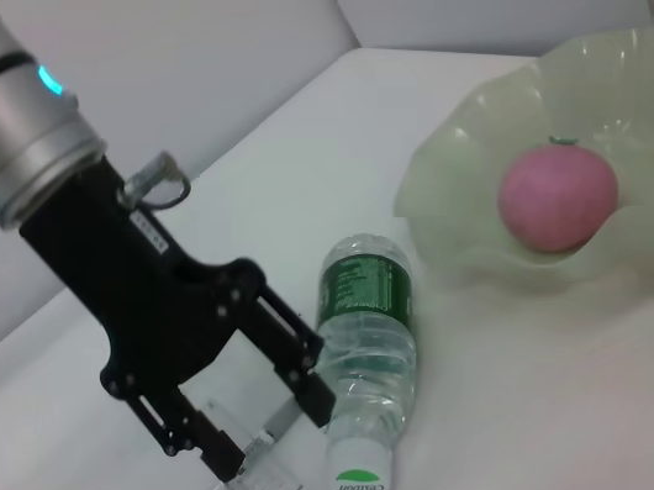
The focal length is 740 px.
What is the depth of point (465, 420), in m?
0.399
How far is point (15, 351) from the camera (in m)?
0.795
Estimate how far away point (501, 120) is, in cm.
51.0
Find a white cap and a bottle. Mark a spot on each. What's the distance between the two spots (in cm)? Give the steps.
White cap: at (359, 462), depth ≈ 36.2 cm
Bottle: at (367, 358), depth ≈ 39.8 cm
Offset in the image plane ≈ 4.8 cm
Depth offset = 39.8 - 36.2 = 3.6 cm
Straight-line distance = √(offset in the image plane² + depth offset²) = √(4.8² + 3.6²) = 6.0 cm
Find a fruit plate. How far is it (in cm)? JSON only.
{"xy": [586, 91], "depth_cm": 50.1}
